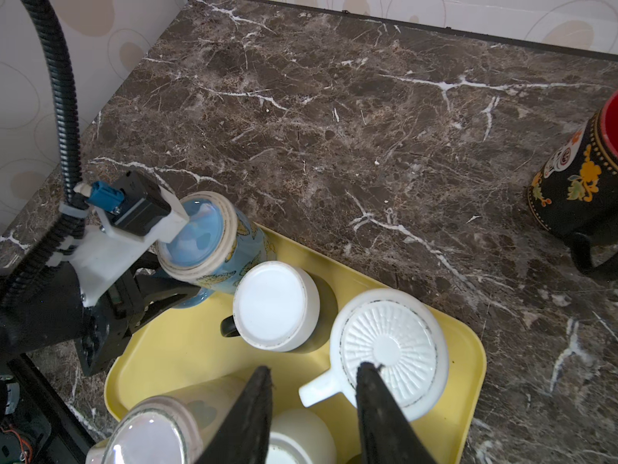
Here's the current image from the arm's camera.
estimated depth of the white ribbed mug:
20.1 centimetres
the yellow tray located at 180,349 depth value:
33.4 centimetres
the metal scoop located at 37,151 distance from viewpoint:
Not in view
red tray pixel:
Can't see any red tray
